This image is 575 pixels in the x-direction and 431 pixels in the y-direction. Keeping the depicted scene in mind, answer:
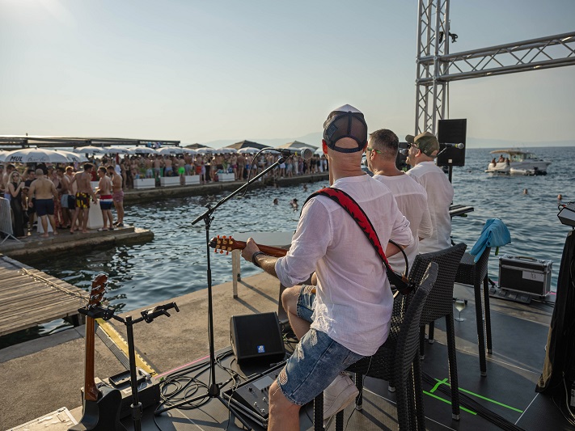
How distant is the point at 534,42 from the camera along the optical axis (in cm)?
901

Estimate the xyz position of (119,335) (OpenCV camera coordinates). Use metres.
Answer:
(-1.94, 1.39, 4.54)

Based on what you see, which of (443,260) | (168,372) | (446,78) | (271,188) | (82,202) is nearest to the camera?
(443,260)

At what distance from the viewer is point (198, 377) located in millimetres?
3475

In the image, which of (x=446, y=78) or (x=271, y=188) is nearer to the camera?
(x=446, y=78)

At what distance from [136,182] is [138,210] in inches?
166

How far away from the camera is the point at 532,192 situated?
3020 cm

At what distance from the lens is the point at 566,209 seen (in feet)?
10.2

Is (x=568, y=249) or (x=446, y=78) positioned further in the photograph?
(x=446, y=78)

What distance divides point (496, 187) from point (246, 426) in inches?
1499

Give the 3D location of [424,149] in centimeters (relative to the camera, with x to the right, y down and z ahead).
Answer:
(138, -67, 401)

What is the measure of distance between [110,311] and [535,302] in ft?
16.4

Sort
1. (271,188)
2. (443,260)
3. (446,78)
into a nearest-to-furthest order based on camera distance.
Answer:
1. (443,260)
2. (446,78)
3. (271,188)

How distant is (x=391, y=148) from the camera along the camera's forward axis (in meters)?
3.10

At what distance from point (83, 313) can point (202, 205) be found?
19.3 m

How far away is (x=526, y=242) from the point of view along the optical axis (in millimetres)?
13482

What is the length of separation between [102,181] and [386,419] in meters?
11.1

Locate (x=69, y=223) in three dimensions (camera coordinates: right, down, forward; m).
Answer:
(-7.00, 0.26, 12.69)

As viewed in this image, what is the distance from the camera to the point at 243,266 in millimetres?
10513

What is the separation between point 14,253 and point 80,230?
84.9 inches

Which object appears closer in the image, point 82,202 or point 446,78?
point 446,78

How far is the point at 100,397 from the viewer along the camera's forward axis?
8.08ft

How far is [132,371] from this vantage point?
91.4 inches
